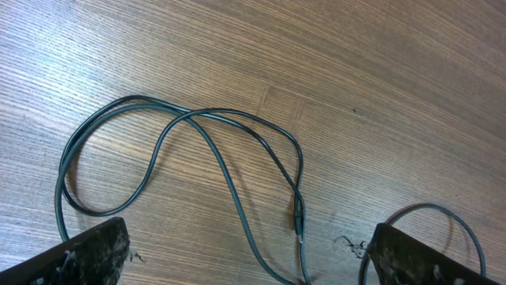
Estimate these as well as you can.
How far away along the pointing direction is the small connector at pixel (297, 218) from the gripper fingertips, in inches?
4.4
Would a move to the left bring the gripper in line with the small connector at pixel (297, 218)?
No.
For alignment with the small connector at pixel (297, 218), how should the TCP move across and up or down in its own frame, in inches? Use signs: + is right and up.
[1.6, -3.7]
